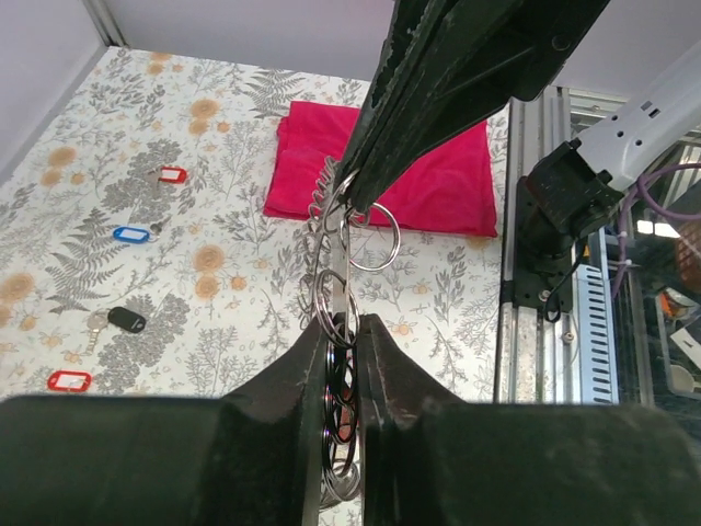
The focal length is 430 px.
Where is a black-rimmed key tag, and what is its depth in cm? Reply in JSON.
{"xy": [121, 317], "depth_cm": 50.2}
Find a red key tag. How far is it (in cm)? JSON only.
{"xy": [171, 174], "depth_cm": 60.9}
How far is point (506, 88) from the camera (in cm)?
15.4
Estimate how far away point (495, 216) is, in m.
0.565
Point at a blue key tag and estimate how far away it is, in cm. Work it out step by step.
Location: (127, 235)
Edges: (113, 232), (148, 237)
Apparent span = √((148 - 113)² + (237 - 232)²) = 35 px
True span ≈ 4.8 cm
Depth = focal length × true span / apparent span = 430 × 4.8 / 35 = 59.0 cm
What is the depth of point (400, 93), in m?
0.114
